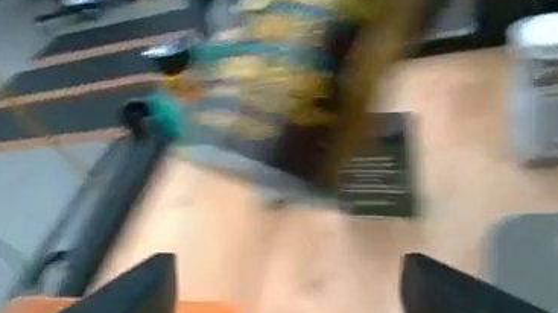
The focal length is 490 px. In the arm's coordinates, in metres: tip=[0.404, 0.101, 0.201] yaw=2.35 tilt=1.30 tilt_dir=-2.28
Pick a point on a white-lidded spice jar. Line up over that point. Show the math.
White-lidded spice jar: pixel (552, 38)
Going straight down, the gripper lands: below the picture
Offset right in the picture ≈ 0.176 m
Offset up in the picture ≈ 0.244 m
Picture right, in the arm's axes = (cos(yaw), sin(yaw)) = (cos(2.35), sin(2.35)) = (-0.703, 0.711)
Picture up, in the arm's axes = (-sin(yaw), cos(yaw)) = (-0.711, -0.703)
Move = offset right × picture right + offset up × picture up = 0.176 × (-0.703, 0.711) + 0.244 × (-0.711, -0.703) = (-0.297, -0.046) m
Goal = tip + move = (0.404, 0.101) + (-0.297, -0.046) = (0.107, 0.055) m
Distance to move = √((-0.297)² + (-0.046)²) = 0.301 m
Lined up before the move (within 0.02 m)? 0.301 ≥ 0.02, so no
